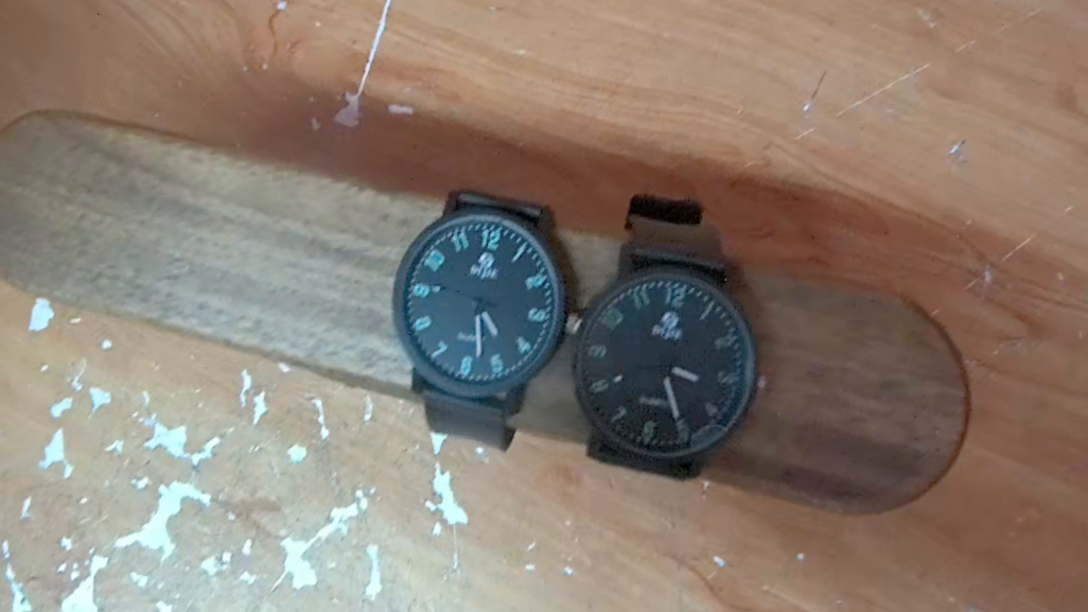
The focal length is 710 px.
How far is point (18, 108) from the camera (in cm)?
21.5
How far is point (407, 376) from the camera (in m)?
0.15
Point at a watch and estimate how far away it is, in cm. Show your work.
Pixel: (665, 370)
Edge pixels: (582, 319), (756, 354)
Span in pixels = sqrt((756 - 582)^2 + (354 - 319)^2) = 177 px
Physical span: about 3.2 cm
Depth = focal length * physical span / span in pixels = 710 * 3.2 / 177 = 12.8 cm
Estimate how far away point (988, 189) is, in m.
0.19
